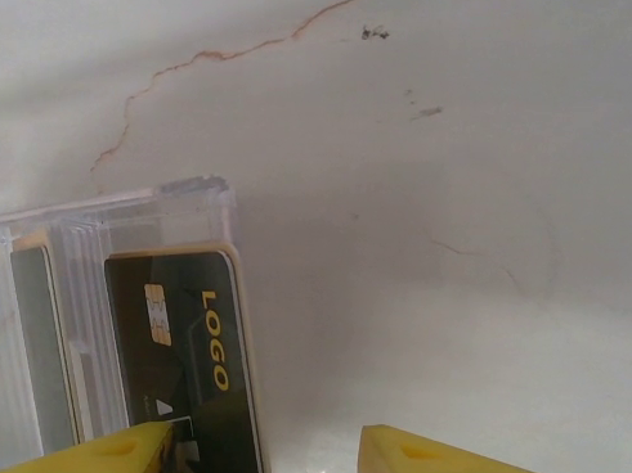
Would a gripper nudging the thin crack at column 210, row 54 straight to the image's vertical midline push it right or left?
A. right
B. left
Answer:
A. right
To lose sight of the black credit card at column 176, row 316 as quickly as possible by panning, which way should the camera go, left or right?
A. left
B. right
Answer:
B. right
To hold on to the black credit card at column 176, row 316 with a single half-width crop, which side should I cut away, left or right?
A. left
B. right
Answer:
B. right
